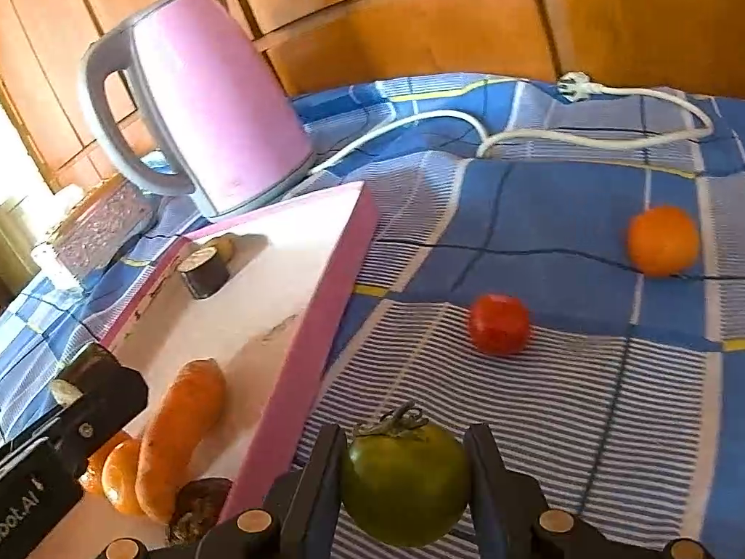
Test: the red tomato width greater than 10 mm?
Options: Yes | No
Yes
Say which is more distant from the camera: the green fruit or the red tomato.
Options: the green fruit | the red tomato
the red tomato
